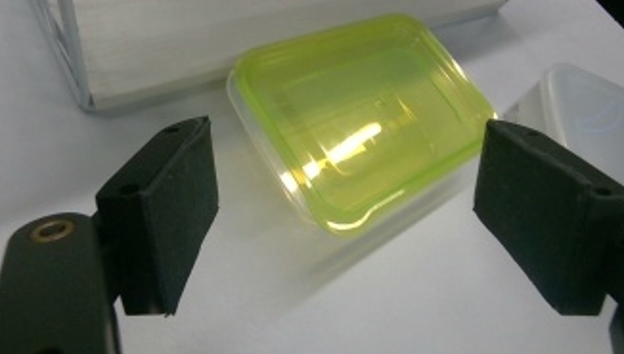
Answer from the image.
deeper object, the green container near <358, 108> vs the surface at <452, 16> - the surface at <452, 16>
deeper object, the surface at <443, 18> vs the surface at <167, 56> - the surface at <443, 18>
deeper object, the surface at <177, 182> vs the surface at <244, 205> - the surface at <244, 205>
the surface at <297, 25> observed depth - 29 cm
